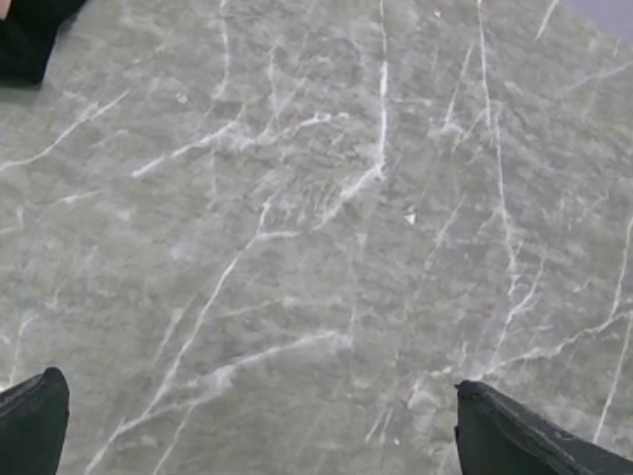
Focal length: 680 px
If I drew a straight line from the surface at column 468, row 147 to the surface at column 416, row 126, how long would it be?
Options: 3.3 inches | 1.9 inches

1.9 inches

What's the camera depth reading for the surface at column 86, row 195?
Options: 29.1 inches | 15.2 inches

15.2 inches

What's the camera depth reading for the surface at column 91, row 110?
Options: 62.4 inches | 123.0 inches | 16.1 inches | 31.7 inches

16.1 inches

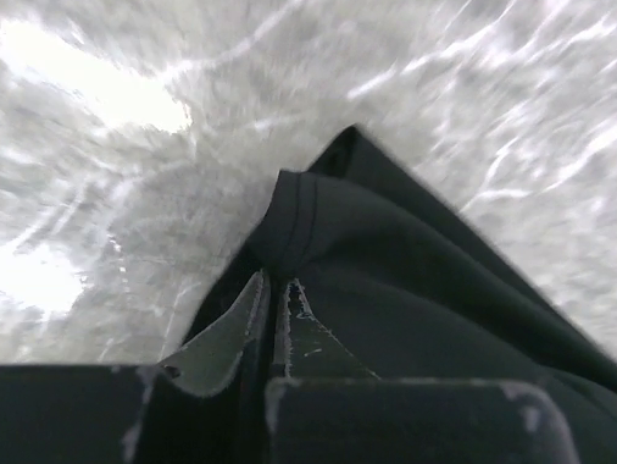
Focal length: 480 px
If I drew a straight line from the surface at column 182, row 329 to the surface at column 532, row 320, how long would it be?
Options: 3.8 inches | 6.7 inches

6.7 inches

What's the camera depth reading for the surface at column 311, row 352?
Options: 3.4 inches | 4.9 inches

3.4 inches

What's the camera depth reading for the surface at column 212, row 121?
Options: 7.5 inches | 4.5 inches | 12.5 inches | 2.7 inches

7.5 inches

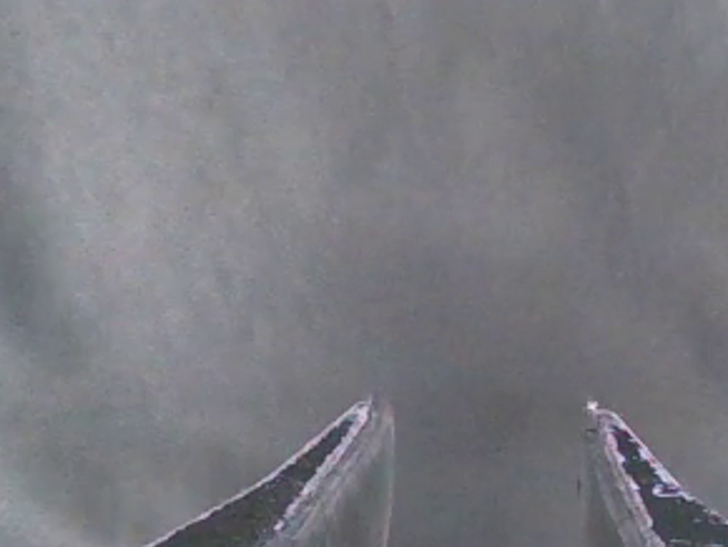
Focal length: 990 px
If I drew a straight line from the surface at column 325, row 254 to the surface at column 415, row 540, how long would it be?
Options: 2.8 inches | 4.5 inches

2.8 inches

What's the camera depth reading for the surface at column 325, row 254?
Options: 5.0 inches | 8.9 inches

8.9 inches

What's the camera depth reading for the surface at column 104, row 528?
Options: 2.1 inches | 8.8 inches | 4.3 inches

8.8 inches

